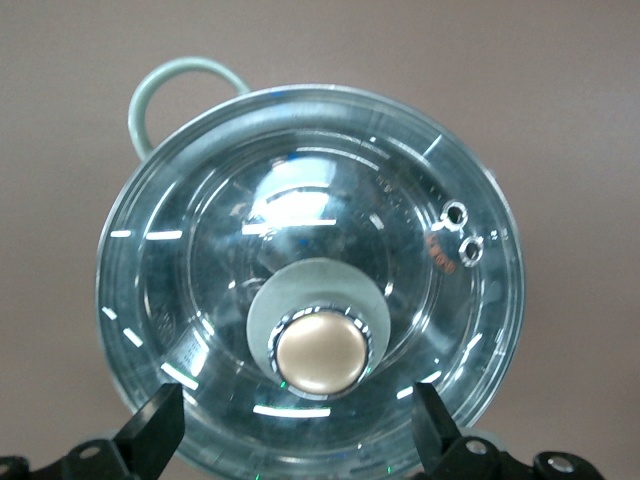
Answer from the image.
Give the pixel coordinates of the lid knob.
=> 321,352
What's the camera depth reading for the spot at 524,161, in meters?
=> 0.350
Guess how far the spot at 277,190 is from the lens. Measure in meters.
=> 0.263
